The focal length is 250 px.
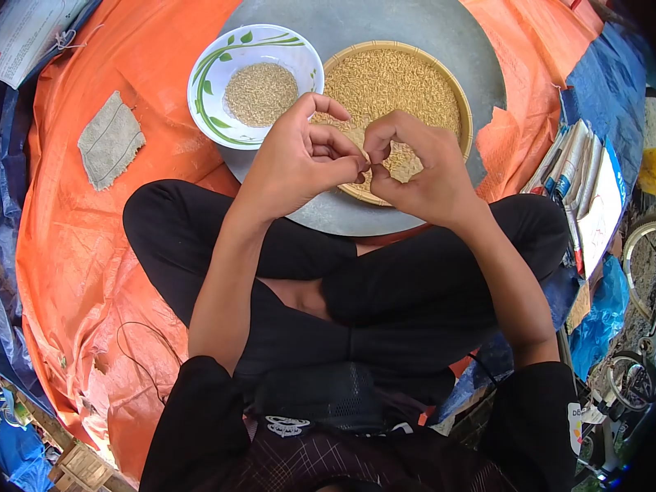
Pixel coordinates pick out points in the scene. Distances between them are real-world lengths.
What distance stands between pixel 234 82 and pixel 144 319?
0.56 metres

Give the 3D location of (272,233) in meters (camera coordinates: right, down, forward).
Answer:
(-0.084, -0.019, 0.376)

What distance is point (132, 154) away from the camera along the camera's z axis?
0.36m

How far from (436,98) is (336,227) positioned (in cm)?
27.3

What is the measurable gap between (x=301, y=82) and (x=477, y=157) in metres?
0.31

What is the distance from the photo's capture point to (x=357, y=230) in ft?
1.29

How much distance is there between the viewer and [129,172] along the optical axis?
0.38 m

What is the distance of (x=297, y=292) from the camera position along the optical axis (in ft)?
1.28

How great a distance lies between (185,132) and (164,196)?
173 millimetres

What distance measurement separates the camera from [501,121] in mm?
351

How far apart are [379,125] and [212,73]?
30.8cm

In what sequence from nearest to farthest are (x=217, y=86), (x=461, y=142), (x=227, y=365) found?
(x=227, y=365), (x=217, y=86), (x=461, y=142)

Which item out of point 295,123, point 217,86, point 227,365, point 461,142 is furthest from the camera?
point 461,142

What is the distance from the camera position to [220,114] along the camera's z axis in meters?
0.34

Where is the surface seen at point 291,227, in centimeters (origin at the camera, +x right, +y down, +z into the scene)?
(-5.5, -2.8, 38.1)

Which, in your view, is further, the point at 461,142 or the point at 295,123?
the point at 461,142

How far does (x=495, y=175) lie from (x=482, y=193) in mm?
45

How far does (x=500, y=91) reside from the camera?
283mm

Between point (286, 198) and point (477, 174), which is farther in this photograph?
point (477, 174)

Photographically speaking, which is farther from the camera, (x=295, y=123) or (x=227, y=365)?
(x=227, y=365)

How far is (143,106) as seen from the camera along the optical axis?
354mm

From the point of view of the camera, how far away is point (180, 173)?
0.38 metres

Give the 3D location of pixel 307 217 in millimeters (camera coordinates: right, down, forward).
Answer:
(-32, -46, 396)
